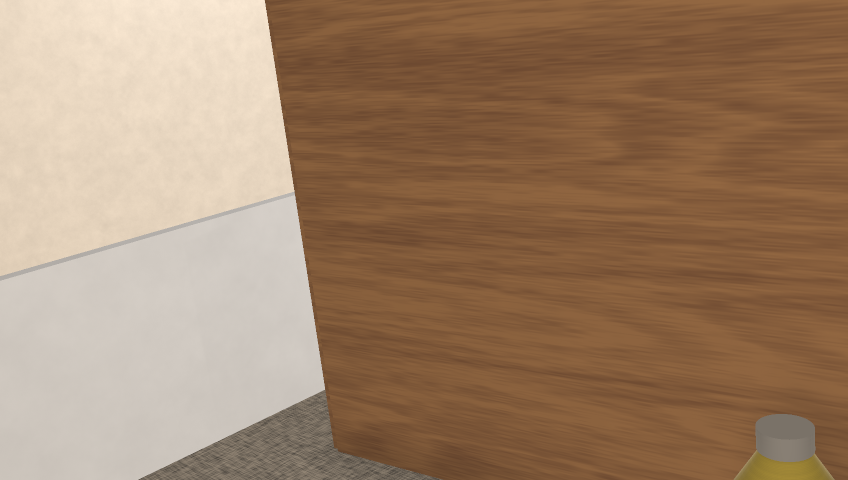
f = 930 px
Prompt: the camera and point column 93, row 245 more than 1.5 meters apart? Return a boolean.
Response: true

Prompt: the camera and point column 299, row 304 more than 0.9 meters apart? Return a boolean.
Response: true

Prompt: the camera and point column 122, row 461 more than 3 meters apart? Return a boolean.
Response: false

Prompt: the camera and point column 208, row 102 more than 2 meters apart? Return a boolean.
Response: true

